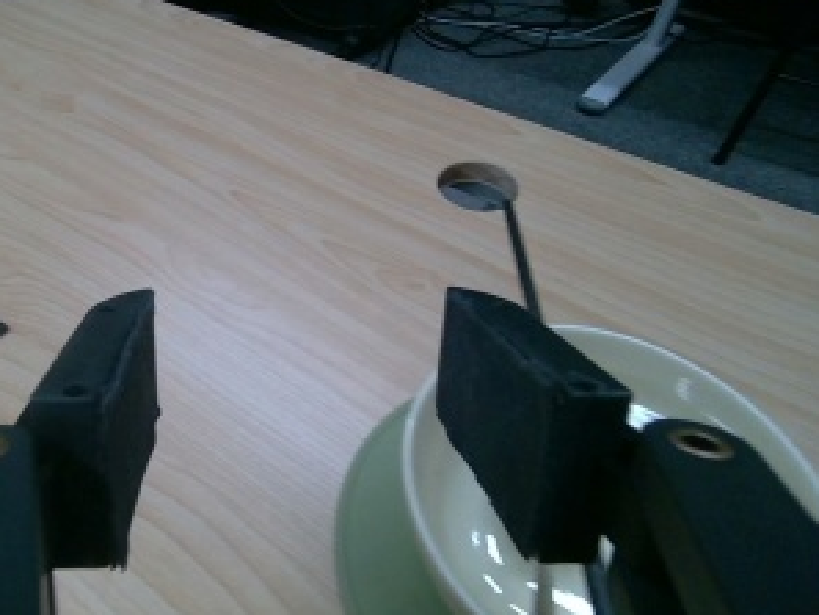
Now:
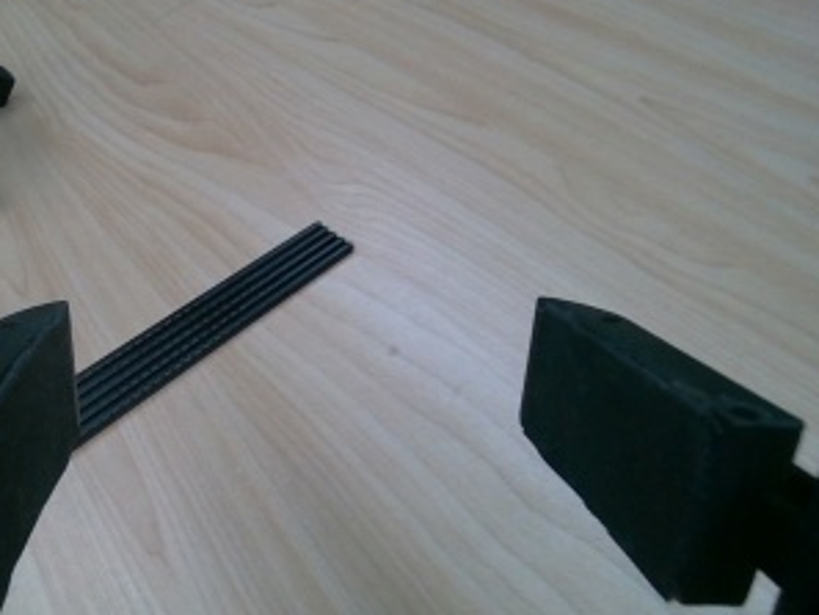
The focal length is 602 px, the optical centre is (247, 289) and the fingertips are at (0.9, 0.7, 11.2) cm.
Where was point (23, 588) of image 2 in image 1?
out of view
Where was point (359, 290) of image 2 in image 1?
[8, 360]
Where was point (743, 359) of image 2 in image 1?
[264, 373]
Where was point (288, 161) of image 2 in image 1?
out of view
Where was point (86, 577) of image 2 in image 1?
out of view
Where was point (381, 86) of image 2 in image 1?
[50, 195]
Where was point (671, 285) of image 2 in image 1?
[227, 326]
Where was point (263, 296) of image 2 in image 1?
out of view
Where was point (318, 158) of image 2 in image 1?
out of view
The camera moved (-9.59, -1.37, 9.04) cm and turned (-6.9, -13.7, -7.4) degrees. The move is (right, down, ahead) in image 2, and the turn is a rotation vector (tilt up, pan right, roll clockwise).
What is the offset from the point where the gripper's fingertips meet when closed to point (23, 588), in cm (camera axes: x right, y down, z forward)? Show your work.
In image 1: out of view, so can't triangulate
Estimated depth ≈ 20.4 cm
Right of the camera ≈ -7.7 cm
Down from the camera ≈ 10.3 cm
Offset = (right, down, depth) - fingertips = (-7.7, 10.3, 20.4) - (0.9, 0.7, 11.2) = (-8.6, 9.6, 9.2) cm
Would closing now pinch that exact spot? no
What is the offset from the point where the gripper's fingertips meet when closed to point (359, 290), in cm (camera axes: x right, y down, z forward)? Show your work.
In image 1: (8, 360)
Lens distortion: small
Without the rotation = (8, 360) rotated by (6.9, 13.7, 7.4) degrees = (161, 265)
Disparity in x = 161 - 359 = -198 px
Pixels from centre = 161 - 247 = -86 px
Depth = (focal length · move right - pixels from centre · move ahead) / disparity = (602 · (-9.59) - (-86) · 9.04) / (-198) = (-5773.18 - (-777.44)) / (-198) = -4995.74 / (-198) = 25.2 cm
Right of the camera = (x - centre x) · depth / focal length = (359 - 247) · 25.2 / 602 = 4.7 cm
Down from the camera = (y - centre y) · depth / focal length = (290 - 289) · 25.2 / 602 = 0.0 cm
Offset = (right, down, depth) - fingertips = (4.7, 0.0, 25.2) - (0.9, 0.7, 11.2) = (3.8, -0.7, 14.0) cm
Would closing now pinch that exact spot? no
